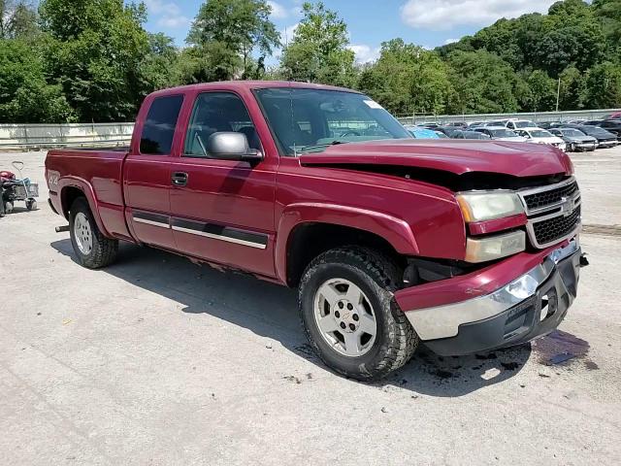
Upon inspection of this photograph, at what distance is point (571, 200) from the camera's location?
11.3 ft

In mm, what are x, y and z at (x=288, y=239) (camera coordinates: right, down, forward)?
(-151, 44, 3613)

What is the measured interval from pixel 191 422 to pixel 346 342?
3.59 ft

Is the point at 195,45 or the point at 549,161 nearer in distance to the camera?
the point at 549,161

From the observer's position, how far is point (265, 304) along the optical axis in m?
4.96

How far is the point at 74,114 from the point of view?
1654 inches

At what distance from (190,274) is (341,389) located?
3.09m

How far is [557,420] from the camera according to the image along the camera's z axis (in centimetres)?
295

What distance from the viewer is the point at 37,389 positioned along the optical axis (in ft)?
11.4

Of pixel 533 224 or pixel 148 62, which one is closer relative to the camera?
pixel 533 224

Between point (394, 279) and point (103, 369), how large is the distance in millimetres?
2187

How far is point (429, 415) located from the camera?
306 cm

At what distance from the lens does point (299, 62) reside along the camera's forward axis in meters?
60.9

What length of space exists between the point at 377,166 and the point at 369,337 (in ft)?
3.64

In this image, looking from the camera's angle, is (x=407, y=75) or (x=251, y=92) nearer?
(x=251, y=92)

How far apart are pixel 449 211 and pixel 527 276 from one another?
590mm

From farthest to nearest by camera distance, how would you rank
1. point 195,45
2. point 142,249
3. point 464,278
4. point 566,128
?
point 195,45 > point 566,128 > point 142,249 > point 464,278

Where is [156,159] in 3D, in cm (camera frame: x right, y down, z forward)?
(-140, -67, 474)

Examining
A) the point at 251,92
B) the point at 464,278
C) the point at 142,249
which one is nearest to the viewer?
the point at 464,278

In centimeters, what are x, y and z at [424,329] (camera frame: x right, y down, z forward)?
(66, 55, 299)

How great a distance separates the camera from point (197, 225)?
14.3 ft

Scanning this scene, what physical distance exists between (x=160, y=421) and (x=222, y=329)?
1367 millimetres

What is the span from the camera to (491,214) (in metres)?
2.81
